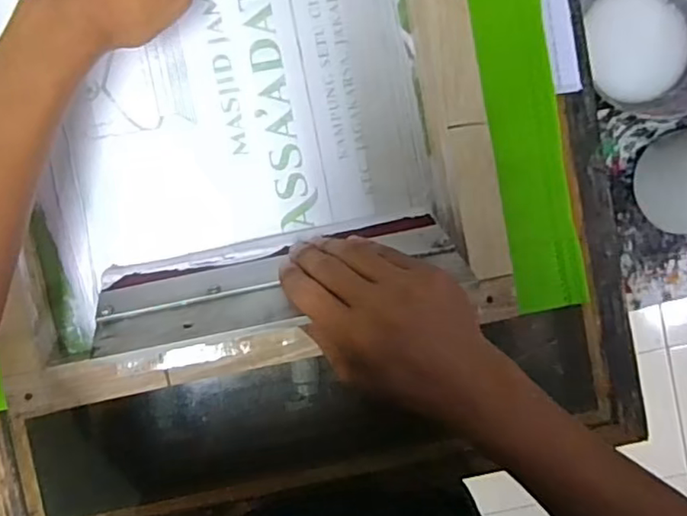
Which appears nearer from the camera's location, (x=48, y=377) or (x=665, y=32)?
(x=48, y=377)

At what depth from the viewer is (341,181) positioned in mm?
449

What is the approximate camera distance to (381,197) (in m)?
0.453

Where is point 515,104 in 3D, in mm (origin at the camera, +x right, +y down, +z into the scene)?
(125, -114, 466)

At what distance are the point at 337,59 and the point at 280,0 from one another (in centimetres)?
5.9

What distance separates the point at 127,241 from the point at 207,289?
3.42 inches

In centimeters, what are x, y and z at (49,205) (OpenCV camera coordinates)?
(-21.4, -3.8, 41.8)

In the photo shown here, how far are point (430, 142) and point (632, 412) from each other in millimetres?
261

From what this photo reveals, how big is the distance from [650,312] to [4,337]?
1434 millimetres

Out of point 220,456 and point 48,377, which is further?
point 220,456

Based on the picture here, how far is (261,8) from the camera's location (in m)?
0.438

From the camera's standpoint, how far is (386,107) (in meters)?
0.454

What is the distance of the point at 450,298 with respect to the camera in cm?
35.3

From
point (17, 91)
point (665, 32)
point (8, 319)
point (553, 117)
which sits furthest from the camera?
point (665, 32)

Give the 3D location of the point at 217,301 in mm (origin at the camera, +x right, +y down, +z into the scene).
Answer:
(-82, 28, 380)

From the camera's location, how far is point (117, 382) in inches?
15.53

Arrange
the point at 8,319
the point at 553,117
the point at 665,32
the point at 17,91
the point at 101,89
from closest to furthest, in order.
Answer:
1. the point at 17,91
2. the point at 8,319
3. the point at 101,89
4. the point at 553,117
5. the point at 665,32

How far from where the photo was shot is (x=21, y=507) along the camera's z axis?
0.428 meters

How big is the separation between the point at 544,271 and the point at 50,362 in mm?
369

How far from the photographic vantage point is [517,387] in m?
0.363

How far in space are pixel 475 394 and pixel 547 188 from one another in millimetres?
196

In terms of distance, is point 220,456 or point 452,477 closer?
point 452,477

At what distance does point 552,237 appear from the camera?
1.554ft
